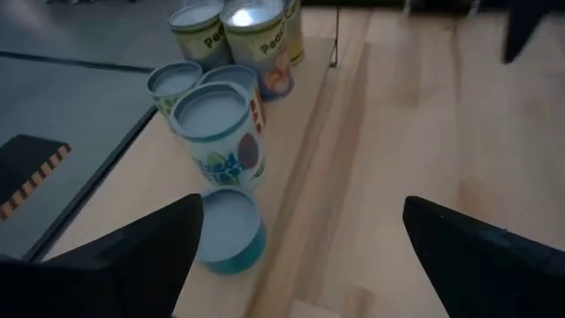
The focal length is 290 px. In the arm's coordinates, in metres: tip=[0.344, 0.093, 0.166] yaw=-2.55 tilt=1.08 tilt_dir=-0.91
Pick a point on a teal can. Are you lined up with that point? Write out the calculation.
Teal can: at (228, 231)
Spot straight below the gripper: below the image
Error right in the image ≈ -0.066 m
Error up in the image ≈ 0.045 m
Image right, in the arm's axes = (cos(yaw), sin(yaw)) = (cos(-2.55), sin(-2.55)) = (-0.830, -0.558)
Image up, in the arm's axes = (-sin(yaw), cos(yaw)) = (0.558, -0.830)
Move = error right × image right + error up × image up = -0.066 × (-0.830, -0.558) + 0.045 × (0.558, -0.830) = (0.080, -0.001) m
New position = tip + move = (0.344, 0.093) + (0.080, -0.001) = (0.424, 0.092) m
Distance to move = √(0.080² + (-0.001)²) = 0.080 m
Lined up (within 0.02 m)? 0.080 ≥ 0.02, so no
